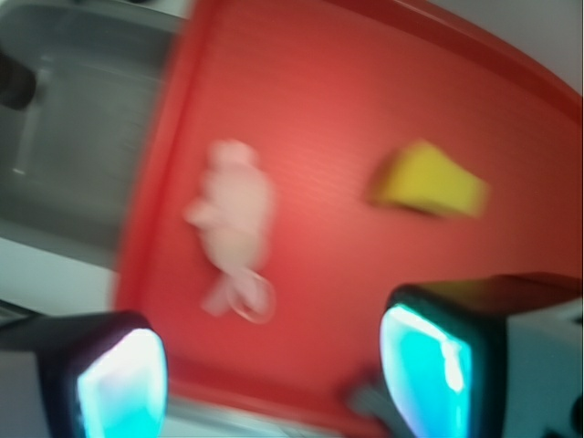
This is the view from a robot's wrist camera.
please estimate depth for point 495,197
(Unit: centimetres) No need to be exact.
The scene depth at point 495,197 is 21 cm.
I'd like to know the distance between point 333,297 and point 495,197. (Unit: centimetres) No need to be exact.
Between point 333,297 and point 495,197, the distance is 14 cm.
Distance from point 289,135 to point 32,143, in centimetres? No need to be exact.
The distance from point 32,143 to point 289,135 is 17 cm.
What's the depth to point 333,297, in centimetres? No need to be exact.
The range from the camera to point 333,297 is 21 cm.
camera to point 299,370 distance pls
(Unit: centimetres) No need to be exact.
The distance from the camera to point 299,370 is 21 cm.
